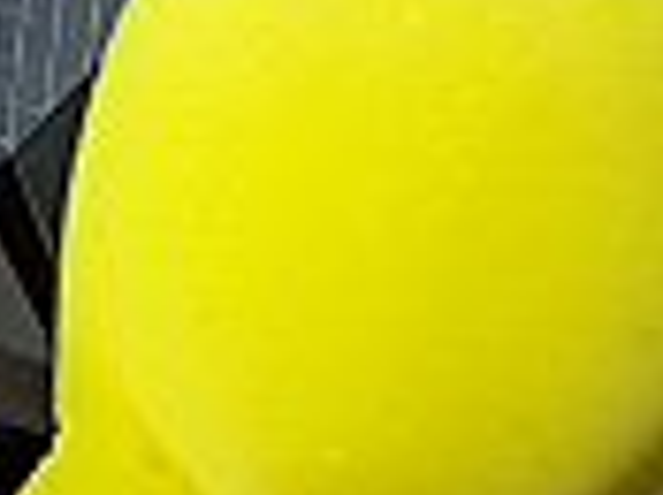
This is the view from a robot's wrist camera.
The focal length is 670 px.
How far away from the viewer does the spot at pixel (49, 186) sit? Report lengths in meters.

0.504 meters.

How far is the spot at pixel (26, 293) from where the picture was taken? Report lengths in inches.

18.9 inches.

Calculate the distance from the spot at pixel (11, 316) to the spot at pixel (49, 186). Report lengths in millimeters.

108 millimeters.

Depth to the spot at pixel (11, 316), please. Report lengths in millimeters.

486 millimeters.

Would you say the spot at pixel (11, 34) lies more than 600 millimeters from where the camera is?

Yes.

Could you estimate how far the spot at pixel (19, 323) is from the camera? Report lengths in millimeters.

484 millimeters.

